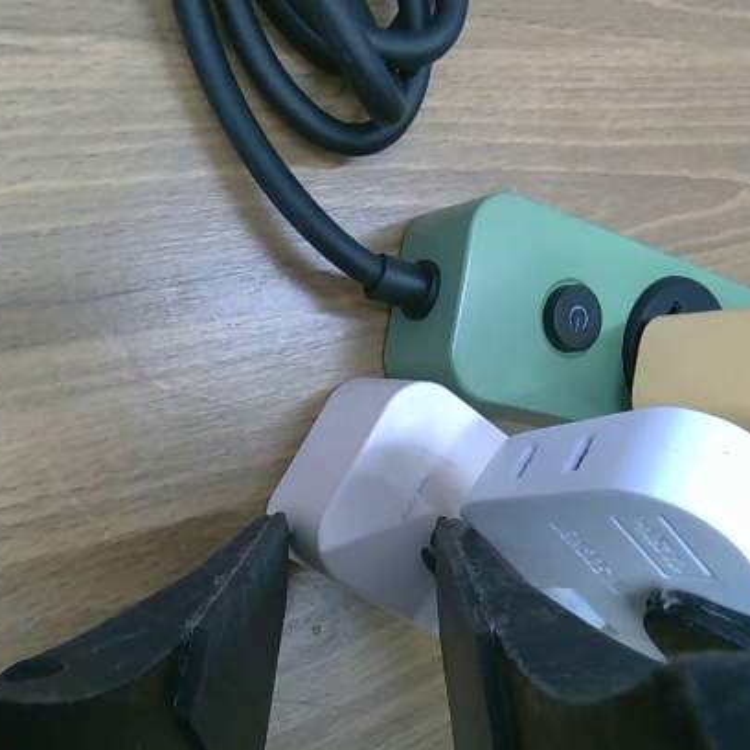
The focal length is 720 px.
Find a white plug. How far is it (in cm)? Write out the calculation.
Pixel: (390, 460)
Edge pixels: (343, 584), (441, 388)
Apparent size = √((441 - 343)² + (584 - 388)²) = 219 px
Physical size ≈ 4.4 cm
Depth = focal length × physical size / apparent size = 720 × 4.4 / 219 = 14.5 cm
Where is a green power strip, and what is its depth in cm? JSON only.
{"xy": [504, 249], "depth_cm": 15.2}
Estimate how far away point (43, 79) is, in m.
0.134
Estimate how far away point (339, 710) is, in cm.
17.5
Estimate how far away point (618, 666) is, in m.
0.073
